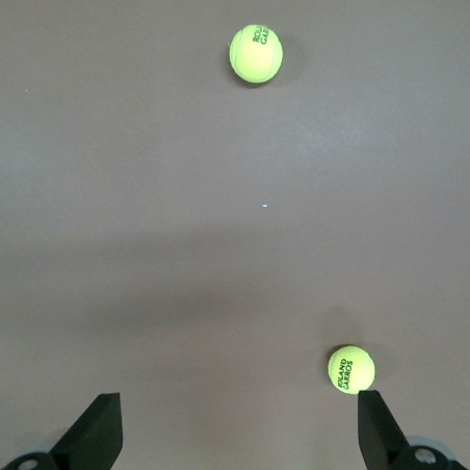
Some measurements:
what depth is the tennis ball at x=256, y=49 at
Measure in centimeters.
Approx. 49.2cm
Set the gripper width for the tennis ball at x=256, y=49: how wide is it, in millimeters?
Approx. 67mm
